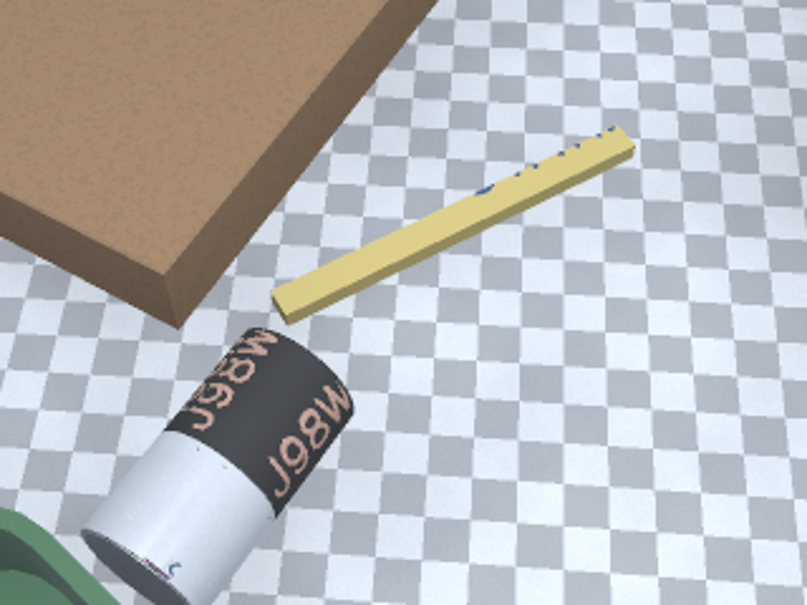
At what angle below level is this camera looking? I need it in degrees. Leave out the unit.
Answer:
57
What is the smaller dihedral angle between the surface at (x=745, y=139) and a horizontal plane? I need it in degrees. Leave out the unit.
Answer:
0
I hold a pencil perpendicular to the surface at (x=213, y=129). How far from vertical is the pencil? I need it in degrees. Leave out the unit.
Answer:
0
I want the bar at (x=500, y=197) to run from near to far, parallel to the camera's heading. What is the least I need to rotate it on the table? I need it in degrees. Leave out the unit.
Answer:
59
